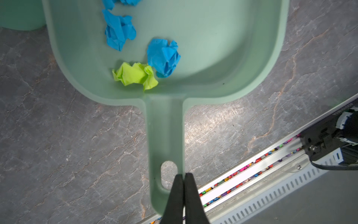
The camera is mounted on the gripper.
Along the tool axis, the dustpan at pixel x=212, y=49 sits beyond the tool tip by 60 mm.
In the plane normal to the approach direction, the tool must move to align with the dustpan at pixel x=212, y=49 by 29 mm right and 83 mm up.
